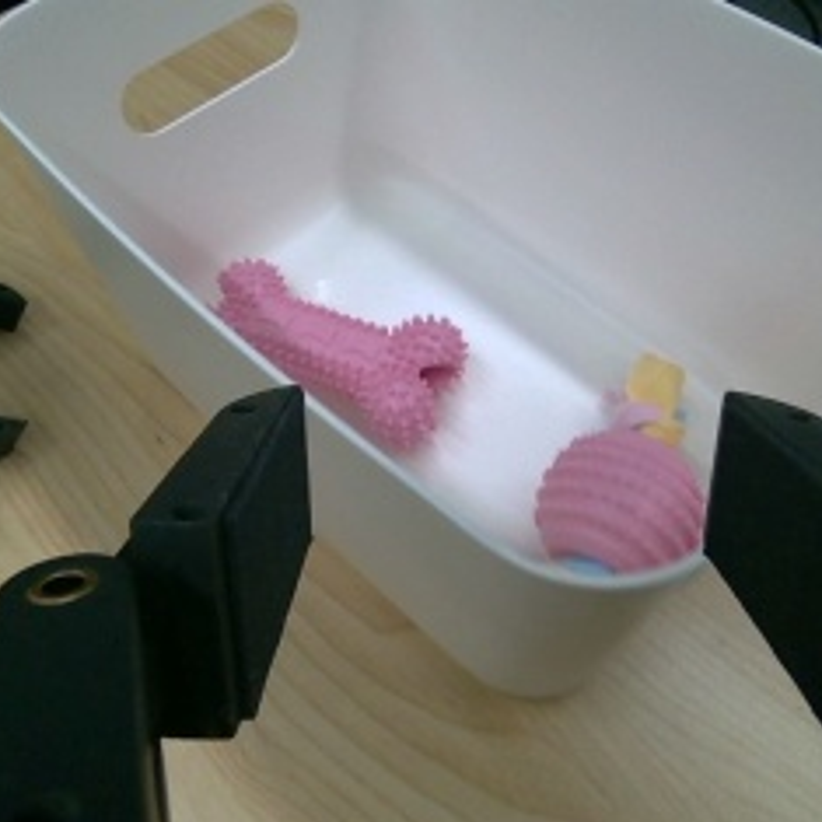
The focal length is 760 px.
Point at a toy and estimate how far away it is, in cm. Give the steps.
Pixel: (620, 498)
Opposite edges: (543, 482), (684, 454)
Size in pixels = √((684 − 543)² + (482 − 454)²) = 144 px
Real size ≈ 5.1 cm
Depth = focal length × real size ÷ size in pixels = 760 × 5.1 ÷ 144 = 26.9 cm
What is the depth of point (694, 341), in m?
0.32
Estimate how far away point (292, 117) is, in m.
0.34
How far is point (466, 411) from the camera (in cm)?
32.6
